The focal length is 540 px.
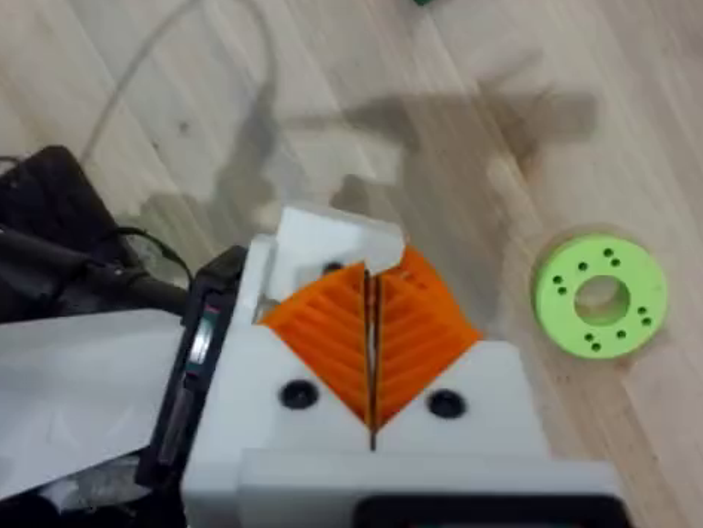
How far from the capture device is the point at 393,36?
1.214ft

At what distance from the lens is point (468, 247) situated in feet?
1.305

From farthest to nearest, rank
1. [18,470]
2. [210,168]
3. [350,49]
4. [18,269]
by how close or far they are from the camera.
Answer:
[210,168] > [350,49] > [18,269] > [18,470]

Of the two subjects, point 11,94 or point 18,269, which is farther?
point 11,94

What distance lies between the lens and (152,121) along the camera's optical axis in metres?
0.402

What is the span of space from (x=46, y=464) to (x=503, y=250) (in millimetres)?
310

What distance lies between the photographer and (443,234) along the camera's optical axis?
0.398 m

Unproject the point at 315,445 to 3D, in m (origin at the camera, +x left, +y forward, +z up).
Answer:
(0.007, 0.112, -0.037)

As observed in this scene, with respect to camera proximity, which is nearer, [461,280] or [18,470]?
[18,470]

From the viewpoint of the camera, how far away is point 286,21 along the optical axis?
0.375 meters

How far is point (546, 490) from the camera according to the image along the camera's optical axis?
0.099 metres

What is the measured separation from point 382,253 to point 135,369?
0.105m

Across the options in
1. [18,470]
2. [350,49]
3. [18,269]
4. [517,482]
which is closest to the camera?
[517,482]

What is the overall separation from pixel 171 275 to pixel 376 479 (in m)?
0.362

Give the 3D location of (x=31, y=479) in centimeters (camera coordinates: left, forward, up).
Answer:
(10.5, 18.1, -7.1)

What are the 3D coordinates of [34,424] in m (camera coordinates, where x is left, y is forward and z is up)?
(0.101, 0.176, -0.051)

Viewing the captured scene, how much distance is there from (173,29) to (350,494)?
37.6 centimetres

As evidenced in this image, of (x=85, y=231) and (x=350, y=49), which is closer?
(x=350, y=49)

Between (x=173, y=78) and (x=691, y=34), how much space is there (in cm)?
35.5

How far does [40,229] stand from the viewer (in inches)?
16.39

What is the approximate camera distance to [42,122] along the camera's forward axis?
0.413 m

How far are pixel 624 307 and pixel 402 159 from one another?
0.188 m

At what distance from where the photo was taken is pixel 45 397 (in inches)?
6.94
